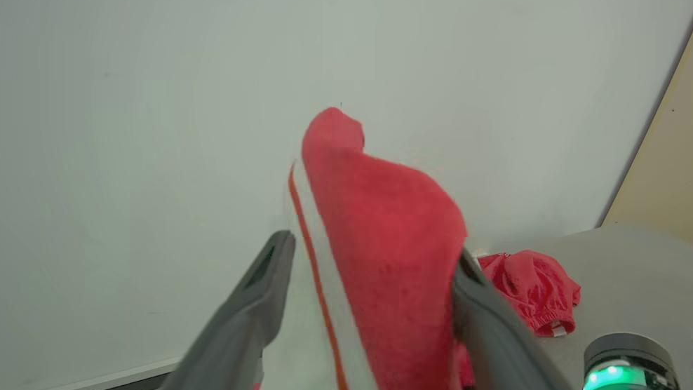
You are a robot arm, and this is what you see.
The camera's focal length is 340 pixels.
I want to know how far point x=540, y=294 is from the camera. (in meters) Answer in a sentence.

Seen from the camera, point x=540, y=294 lies at a depth of 0.476 m.

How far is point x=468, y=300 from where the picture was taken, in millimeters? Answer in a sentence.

From the viewpoint of this photo, point x=468, y=300 is 81 mm away.

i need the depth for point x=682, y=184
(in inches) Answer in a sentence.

The estimated depth of point x=682, y=184 from the camera is 47.0 in.

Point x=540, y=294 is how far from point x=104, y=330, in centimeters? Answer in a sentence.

The 3D distance between point x=104, y=330 and point x=540, y=294 comes to 72.5 cm.

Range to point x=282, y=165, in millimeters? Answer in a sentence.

In this image, the depth of point x=282, y=165 is roughly 642 mm.

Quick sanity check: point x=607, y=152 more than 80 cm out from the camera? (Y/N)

Y

